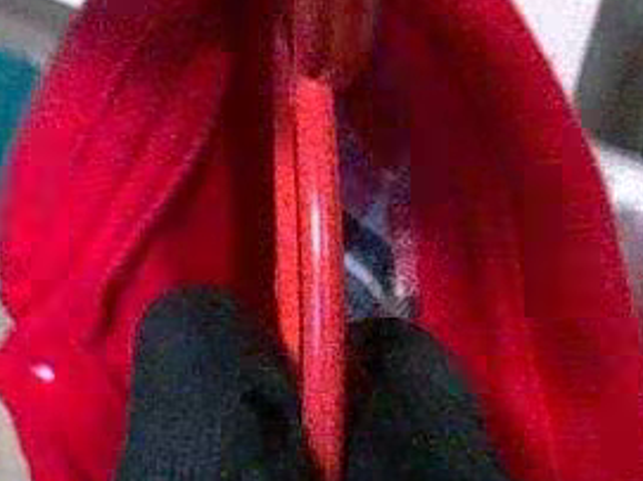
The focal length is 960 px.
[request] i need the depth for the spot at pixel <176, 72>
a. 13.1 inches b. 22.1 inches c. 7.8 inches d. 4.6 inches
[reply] d
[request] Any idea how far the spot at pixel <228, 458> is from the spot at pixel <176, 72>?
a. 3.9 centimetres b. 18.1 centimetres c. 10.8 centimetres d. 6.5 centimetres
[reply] d
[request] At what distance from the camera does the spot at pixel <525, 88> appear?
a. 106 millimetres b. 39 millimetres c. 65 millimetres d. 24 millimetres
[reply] a
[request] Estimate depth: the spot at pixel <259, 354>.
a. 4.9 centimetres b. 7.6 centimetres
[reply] b
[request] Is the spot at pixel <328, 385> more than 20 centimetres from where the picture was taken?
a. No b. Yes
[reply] a
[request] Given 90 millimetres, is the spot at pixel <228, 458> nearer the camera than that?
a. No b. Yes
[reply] b
